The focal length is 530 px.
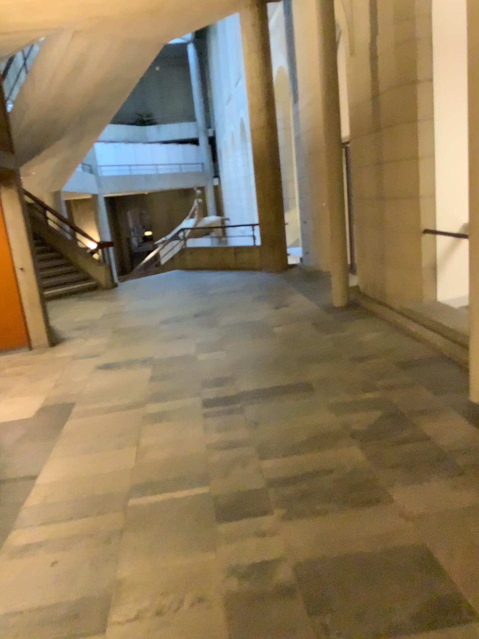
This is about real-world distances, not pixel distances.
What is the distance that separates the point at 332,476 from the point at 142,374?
99.6 inches

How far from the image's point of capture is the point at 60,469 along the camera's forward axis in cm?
332

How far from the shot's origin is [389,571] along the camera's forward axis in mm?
2146

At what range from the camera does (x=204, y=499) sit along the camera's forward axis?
281 centimetres

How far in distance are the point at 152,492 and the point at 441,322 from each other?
3277 mm

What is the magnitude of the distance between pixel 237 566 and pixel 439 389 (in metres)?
2.30

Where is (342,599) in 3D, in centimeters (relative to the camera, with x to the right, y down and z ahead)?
(40, 111, 203)

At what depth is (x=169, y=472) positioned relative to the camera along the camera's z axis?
10.3 feet

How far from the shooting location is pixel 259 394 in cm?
418

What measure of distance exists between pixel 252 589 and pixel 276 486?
76cm

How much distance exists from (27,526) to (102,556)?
566 mm

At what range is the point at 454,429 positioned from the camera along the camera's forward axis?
329 centimetres

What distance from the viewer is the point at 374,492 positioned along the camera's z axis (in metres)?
2.71

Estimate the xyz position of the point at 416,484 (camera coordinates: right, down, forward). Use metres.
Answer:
(0.93, 0.89, 2.73)

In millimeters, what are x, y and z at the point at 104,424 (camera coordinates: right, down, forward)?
(-996, 834, 3918)

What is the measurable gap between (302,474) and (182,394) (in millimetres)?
1653

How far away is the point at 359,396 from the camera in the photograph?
12.9 ft

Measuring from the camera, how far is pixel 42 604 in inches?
85.6
